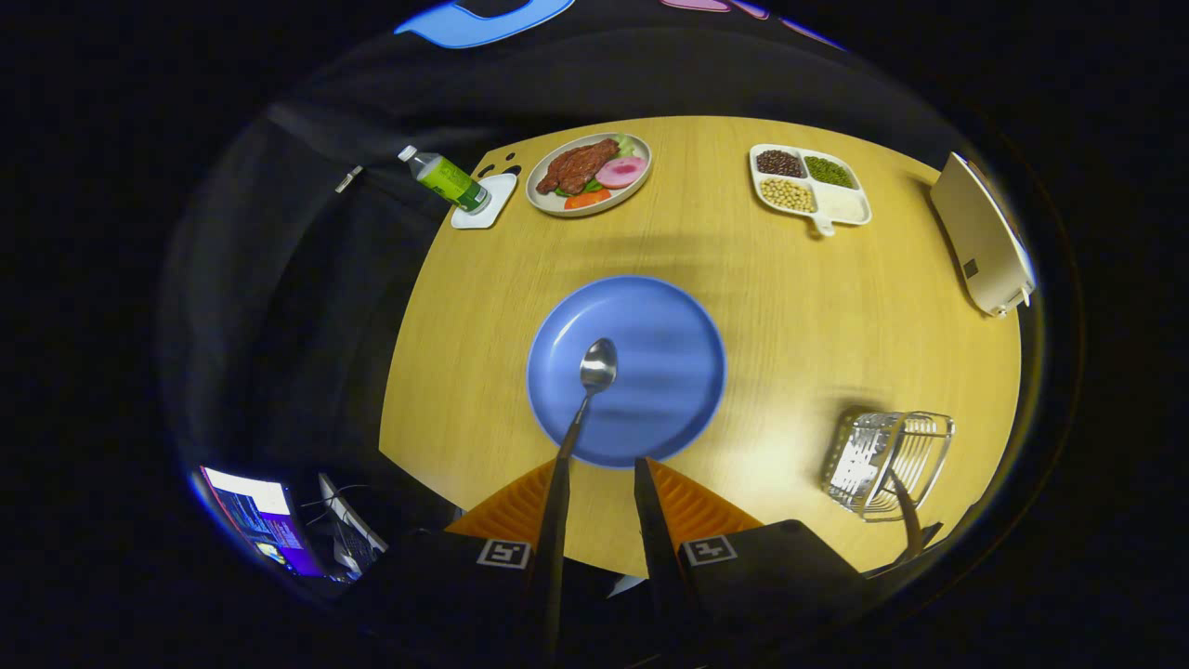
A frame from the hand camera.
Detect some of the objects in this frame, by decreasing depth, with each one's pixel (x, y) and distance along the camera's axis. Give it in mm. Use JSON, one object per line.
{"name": "white coaster", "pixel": [501, 187], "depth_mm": 470}
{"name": "plate of food", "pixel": [592, 174], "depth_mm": 379}
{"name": "green bottle", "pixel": [433, 171], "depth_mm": 351}
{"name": "blue plate", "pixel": [669, 385], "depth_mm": 289}
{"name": "plate of food", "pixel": [822, 188], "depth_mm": 254}
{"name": "white divided tray", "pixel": [824, 216], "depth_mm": 250}

